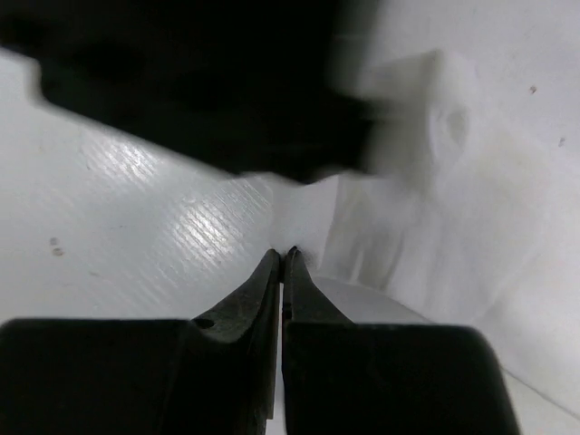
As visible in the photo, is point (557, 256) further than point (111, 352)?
Yes

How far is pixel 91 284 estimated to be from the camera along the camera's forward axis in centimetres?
16.2

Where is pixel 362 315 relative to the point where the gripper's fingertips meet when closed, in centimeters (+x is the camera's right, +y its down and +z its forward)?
(3.4, 2.6, 1.0)

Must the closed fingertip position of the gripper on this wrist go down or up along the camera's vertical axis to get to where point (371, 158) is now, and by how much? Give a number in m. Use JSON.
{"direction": "up", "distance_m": 0.044}

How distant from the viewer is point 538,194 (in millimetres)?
155

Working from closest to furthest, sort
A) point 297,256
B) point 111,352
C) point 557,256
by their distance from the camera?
1. point 111,352
2. point 297,256
3. point 557,256

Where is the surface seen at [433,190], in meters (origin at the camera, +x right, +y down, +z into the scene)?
(0.060, -0.011, 0.156)

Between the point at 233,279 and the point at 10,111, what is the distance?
0.127m

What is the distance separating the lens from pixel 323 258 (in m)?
0.159

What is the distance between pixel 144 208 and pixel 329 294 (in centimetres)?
9.2

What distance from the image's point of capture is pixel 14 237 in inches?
6.40

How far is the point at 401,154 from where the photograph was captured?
0.156 meters

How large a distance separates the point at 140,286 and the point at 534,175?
183 mm

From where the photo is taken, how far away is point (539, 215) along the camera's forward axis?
0.509 feet

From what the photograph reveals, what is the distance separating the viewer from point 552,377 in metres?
0.158

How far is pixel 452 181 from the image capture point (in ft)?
0.511

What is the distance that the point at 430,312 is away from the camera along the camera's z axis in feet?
0.519

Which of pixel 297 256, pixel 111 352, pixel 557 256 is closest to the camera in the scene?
pixel 111 352

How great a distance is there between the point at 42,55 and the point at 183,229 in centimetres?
9.8

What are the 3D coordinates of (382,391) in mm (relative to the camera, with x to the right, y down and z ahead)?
(7, 15, 30)

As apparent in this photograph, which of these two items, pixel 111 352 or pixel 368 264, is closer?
pixel 111 352

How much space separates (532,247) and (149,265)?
171 millimetres

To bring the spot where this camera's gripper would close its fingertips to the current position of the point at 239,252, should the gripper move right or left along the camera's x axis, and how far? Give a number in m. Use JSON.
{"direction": "left", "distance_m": 0.021}

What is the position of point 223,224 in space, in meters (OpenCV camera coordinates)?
(-0.033, 0.004, 0.159)

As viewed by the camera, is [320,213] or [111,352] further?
[320,213]

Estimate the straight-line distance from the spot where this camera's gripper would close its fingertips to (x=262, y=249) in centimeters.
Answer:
1.5

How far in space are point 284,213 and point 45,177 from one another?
0.110 m
